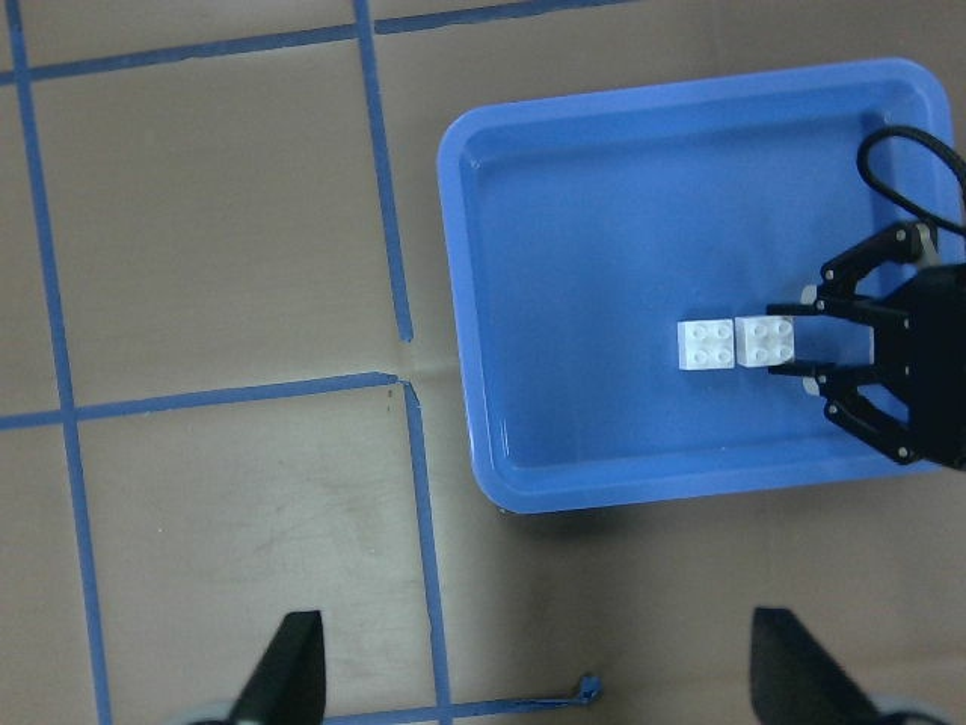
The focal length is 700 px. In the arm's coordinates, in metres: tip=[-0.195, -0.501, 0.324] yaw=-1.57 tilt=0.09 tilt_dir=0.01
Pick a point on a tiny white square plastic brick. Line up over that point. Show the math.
Tiny white square plastic brick: at (705, 340)
Spot straight below the gripper: (506, 439)
Offset right in the picture: about 0.134 m
Offset up in the picture: about 0.067 m
Picture right, in the arm's axes = (cos(yaw), sin(yaw)) = (cos(-1.57), sin(-1.57)) = (0.001, -1.000)
Picture up, in the arm's axes = (-sin(yaw), cos(yaw)) = (1.000, 0.001)
Move = offset right * picture right + offset up * picture up = 0.134 * (0.001, -1.000) + 0.067 * (1.000, 0.001) = (0.067, -0.134) m
New position = tip + move = (-0.195, -0.501) + (0.067, -0.134) = (-0.128, -0.635) m
Length of the move = sqrt(0.067^2 + (-0.134)^2) = 0.150 m
Already lined up (within 0.02 m)? 0.150 >= 0.02, so no
